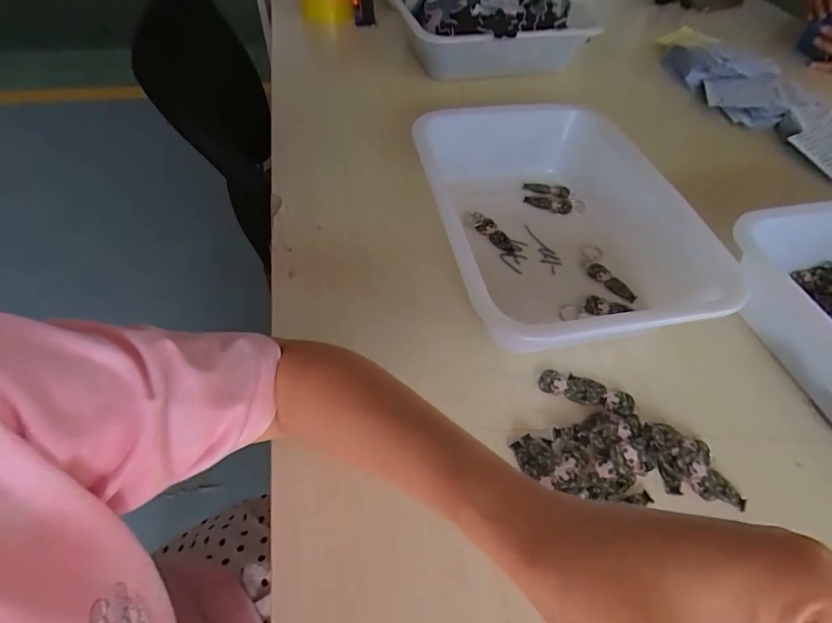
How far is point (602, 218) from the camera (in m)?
0.420
